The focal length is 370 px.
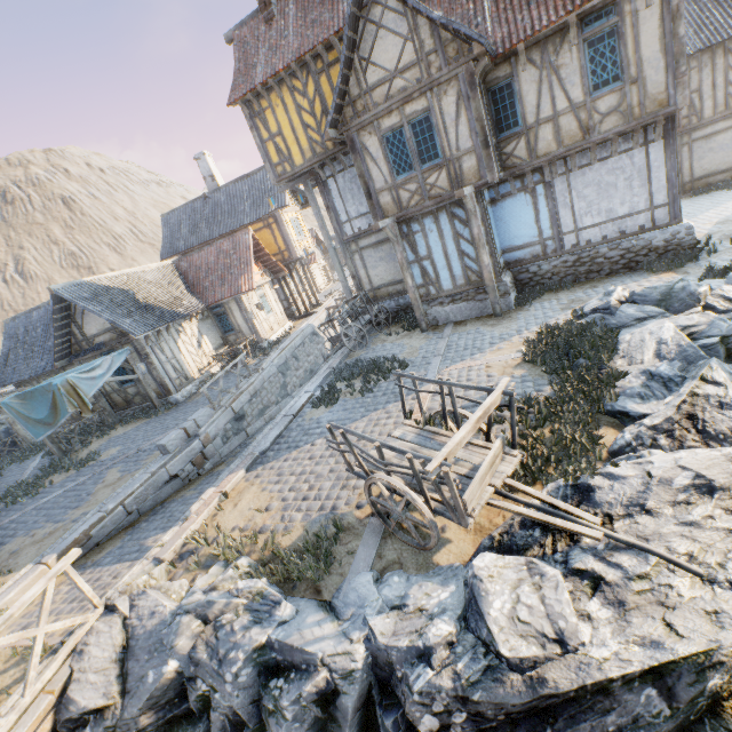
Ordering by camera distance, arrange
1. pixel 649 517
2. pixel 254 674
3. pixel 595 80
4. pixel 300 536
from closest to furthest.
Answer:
1. pixel 649 517
2. pixel 254 674
3. pixel 300 536
4. pixel 595 80

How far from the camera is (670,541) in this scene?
3518 millimetres

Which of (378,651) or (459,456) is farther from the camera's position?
(459,456)

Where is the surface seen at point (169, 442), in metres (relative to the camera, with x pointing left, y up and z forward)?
(5.90, -2.29, 11.00)

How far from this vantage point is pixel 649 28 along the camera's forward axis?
8.95 m

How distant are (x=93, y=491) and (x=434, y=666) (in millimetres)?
11599

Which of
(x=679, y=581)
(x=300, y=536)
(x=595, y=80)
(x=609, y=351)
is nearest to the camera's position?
(x=679, y=581)

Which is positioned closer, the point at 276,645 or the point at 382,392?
the point at 276,645

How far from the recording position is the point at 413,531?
190 inches

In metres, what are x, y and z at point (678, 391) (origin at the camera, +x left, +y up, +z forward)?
(-4.67, -0.38, 5.47)

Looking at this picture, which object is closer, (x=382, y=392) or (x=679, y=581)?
(x=679, y=581)

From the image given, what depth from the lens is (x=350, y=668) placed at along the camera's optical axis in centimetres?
381

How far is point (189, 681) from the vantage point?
4.64 m

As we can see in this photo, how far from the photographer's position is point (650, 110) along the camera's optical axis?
9586 millimetres

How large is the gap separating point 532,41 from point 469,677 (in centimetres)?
1371

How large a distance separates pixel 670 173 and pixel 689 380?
27.4 ft

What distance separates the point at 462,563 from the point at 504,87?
40.6 feet

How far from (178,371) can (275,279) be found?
34.4 ft

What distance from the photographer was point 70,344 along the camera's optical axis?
17.0m

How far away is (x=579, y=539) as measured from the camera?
3949mm

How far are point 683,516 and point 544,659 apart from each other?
78.2 inches

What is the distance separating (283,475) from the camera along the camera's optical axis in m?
7.91

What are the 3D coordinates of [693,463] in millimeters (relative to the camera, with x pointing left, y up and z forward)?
(-3513, -1048, 3924)
